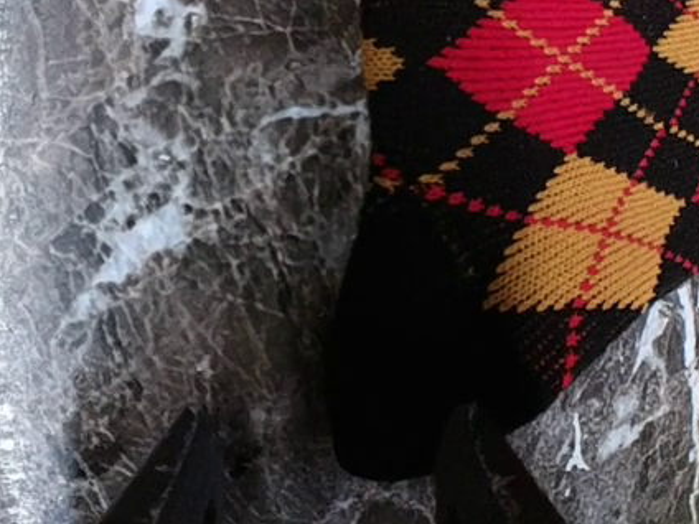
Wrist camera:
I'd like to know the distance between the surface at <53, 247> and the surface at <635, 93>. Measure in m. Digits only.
0.120
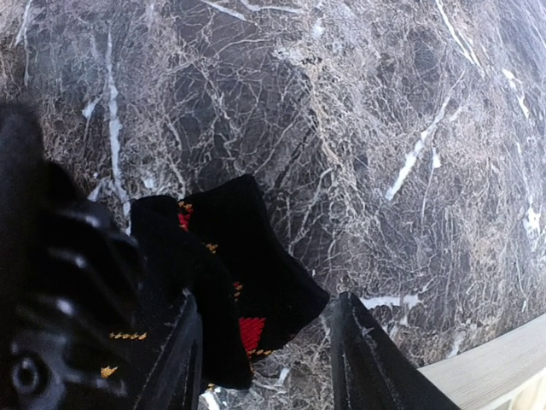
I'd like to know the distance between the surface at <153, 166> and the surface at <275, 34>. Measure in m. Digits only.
0.093
